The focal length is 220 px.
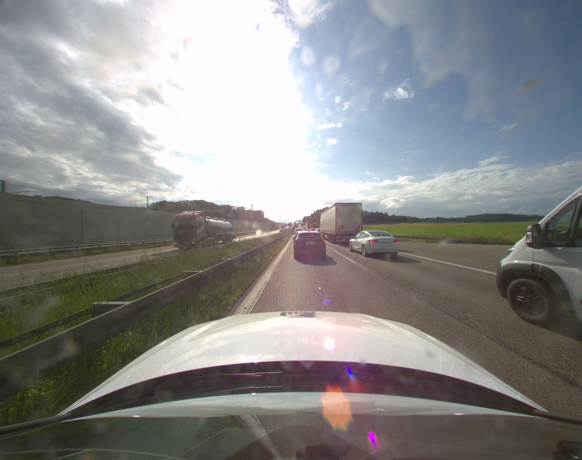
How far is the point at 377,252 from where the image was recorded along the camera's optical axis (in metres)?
11.5

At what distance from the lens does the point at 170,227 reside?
42440mm

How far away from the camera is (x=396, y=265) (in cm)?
888

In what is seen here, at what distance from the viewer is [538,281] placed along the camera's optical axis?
3.34 m

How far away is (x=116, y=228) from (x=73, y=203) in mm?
6161

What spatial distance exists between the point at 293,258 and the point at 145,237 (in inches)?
1338

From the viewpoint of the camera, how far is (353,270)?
7.99 meters

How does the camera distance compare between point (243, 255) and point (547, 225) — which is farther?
point (243, 255)

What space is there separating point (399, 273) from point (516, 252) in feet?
12.5

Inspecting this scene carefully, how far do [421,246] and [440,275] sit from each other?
1228 centimetres

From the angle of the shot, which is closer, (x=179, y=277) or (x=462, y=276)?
(x=179, y=277)

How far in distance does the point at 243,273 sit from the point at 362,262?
19.0 feet

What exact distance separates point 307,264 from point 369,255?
4.62m

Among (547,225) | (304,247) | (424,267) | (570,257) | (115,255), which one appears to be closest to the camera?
(570,257)

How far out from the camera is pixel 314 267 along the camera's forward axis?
869 centimetres

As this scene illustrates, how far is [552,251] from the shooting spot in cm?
316

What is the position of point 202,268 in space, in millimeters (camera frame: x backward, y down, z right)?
(-4953, 905, -2103)

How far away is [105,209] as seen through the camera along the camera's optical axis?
28.1 m

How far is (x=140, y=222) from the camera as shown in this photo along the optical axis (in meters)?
34.5

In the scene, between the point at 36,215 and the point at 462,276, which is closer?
the point at 462,276

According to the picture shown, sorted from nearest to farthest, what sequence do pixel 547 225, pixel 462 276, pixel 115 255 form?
pixel 547 225
pixel 462 276
pixel 115 255

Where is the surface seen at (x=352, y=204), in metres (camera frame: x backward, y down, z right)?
(-20.77, -2.23, 5.49)

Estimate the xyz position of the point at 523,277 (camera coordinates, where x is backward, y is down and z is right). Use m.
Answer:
(-3.53, 0.79, 3.70)
